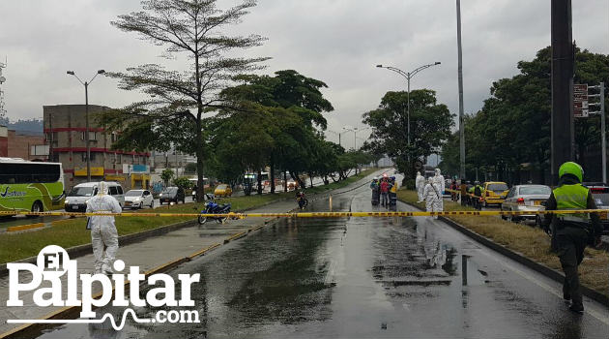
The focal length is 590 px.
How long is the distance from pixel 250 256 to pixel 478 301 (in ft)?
22.3

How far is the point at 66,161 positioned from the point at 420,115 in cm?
4600

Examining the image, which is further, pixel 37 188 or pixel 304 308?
pixel 37 188

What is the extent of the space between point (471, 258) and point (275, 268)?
175 inches

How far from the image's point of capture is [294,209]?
113ft

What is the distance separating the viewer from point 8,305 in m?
8.37

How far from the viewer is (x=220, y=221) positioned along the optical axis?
2473 centimetres

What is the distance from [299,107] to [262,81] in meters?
4.28

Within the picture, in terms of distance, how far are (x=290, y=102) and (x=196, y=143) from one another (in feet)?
92.8

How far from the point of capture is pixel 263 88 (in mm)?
50250

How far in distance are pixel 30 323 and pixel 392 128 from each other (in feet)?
238

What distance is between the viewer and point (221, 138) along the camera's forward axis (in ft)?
170

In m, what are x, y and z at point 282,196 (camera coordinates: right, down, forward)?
(-2.01, 2.46, 54.12)

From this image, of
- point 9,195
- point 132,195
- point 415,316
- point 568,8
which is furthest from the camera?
point 132,195

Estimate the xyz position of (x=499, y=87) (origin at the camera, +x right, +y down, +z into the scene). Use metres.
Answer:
(17.72, -7.43, 53.25)

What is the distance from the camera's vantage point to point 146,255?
14.2m

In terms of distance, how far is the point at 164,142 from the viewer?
3294 centimetres

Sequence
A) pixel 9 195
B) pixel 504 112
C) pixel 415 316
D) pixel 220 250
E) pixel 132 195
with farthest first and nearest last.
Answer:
1. pixel 504 112
2. pixel 132 195
3. pixel 9 195
4. pixel 220 250
5. pixel 415 316

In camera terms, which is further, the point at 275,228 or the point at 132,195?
the point at 132,195

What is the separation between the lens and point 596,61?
42.4 meters

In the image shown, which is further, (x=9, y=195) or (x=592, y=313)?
(x=9, y=195)

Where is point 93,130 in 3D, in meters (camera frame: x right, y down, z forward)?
(-27.16, -5.03, 75.25)

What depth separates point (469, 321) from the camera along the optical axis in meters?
7.12
